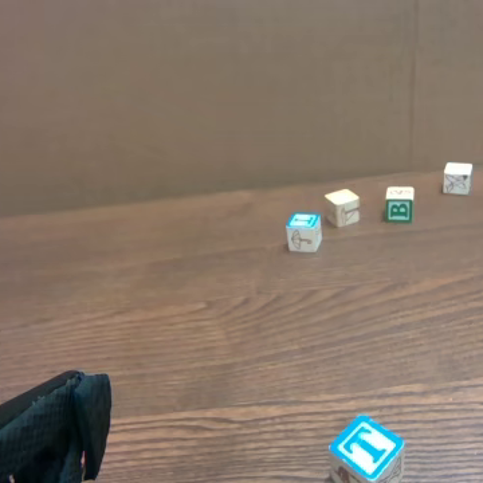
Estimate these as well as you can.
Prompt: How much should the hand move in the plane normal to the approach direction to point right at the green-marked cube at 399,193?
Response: Right 0.108 m, down 0.096 m

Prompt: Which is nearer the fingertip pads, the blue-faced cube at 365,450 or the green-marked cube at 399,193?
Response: The blue-faced cube

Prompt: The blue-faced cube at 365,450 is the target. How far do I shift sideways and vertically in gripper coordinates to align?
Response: Right 0.033 m, down 0.126 m

